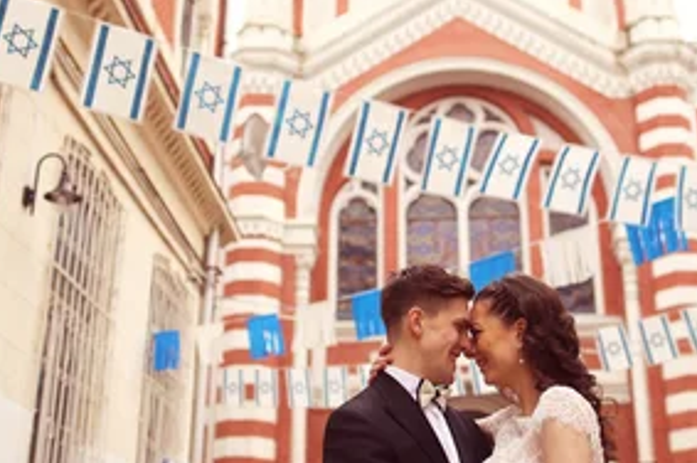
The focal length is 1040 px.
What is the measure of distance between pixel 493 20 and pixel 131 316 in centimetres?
1283

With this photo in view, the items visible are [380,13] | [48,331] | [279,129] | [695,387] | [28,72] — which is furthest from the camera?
[380,13]

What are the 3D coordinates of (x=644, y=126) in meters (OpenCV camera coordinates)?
(5.72, -2.03, 19.69)

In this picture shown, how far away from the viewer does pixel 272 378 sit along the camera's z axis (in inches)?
522

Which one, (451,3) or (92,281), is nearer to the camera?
(92,281)

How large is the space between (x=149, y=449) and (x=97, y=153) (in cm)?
345

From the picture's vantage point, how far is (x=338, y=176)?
2056 cm

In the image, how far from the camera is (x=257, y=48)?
68.8 feet

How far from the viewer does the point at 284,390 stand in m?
19.1

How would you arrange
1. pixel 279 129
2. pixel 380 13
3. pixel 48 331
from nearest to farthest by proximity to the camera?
1. pixel 279 129
2. pixel 48 331
3. pixel 380 13

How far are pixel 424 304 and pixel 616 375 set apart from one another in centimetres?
1614

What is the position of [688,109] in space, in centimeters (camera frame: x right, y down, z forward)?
(661, -237, 1965)

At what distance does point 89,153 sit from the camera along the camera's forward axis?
28.6ft

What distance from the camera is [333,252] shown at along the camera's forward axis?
20.1 meters

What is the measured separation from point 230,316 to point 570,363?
1643 centimetres

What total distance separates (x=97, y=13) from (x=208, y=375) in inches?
246

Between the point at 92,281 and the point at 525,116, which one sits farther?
the point at 525,116

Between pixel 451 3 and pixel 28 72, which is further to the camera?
pixel 451 3

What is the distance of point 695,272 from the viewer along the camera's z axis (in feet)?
60.9

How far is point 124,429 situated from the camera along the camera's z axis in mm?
9832

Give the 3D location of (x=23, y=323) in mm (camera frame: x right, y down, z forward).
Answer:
(-2145, 610, 7363)

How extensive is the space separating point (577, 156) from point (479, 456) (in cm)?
447

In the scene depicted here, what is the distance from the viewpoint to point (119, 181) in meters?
9.64
